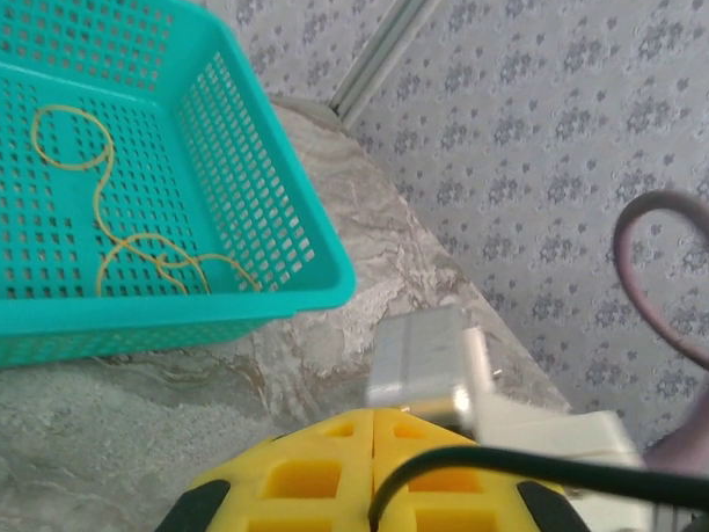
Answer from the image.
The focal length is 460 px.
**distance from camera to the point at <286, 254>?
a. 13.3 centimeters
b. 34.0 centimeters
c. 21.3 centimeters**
b.

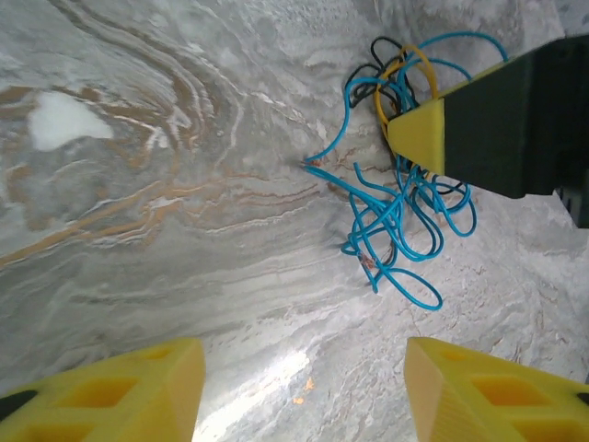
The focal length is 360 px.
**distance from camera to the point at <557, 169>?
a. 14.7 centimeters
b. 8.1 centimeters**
a.

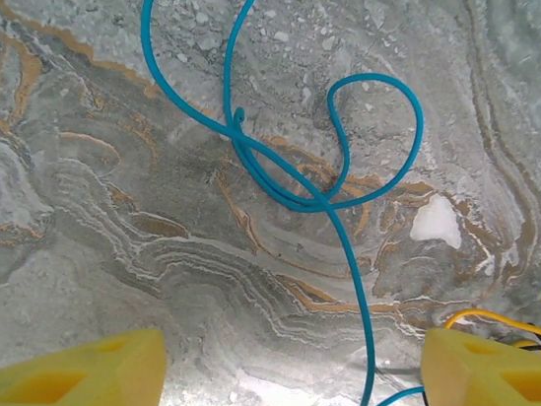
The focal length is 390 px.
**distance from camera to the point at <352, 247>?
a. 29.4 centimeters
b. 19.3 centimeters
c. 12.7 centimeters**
c.

